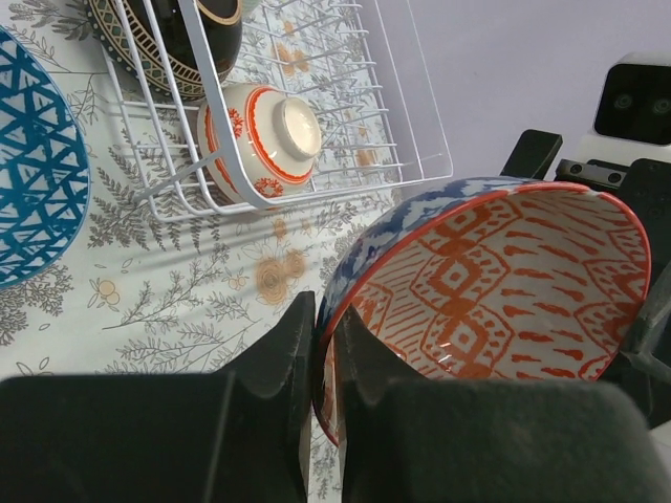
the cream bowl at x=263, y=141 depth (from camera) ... 31 cm
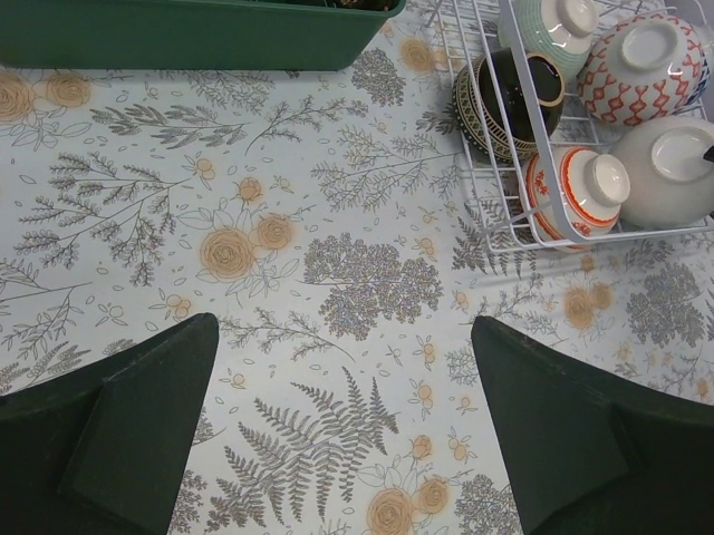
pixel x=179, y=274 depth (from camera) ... 31 cm
